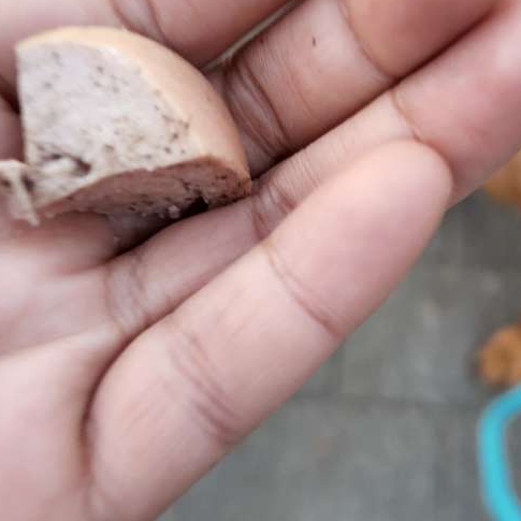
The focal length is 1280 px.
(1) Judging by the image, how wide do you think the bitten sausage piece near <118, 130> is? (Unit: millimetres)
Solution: 33 millimetres
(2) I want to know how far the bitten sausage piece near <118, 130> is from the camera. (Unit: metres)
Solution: 0.184 metres
